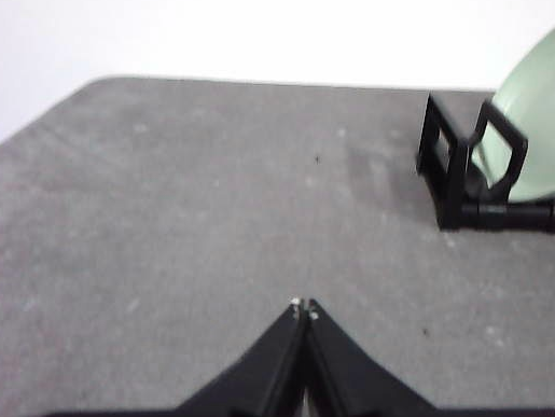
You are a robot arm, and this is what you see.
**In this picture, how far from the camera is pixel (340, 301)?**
Around 32.6 centimetres.

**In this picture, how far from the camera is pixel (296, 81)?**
Around 77.2 centimetres.

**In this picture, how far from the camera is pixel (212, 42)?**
Around 75.2 centimetres.

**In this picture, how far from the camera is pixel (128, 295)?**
Around 33.1 centimetres.

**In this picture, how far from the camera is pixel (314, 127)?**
Around 60.2 centimetres.

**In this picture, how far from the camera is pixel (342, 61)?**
Around 75.2 centimetres.

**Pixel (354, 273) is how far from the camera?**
Roughly 35.1 centimetres from the viewpoint.

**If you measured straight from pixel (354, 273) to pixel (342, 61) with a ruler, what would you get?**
Straight line: 48.7 centimetres.

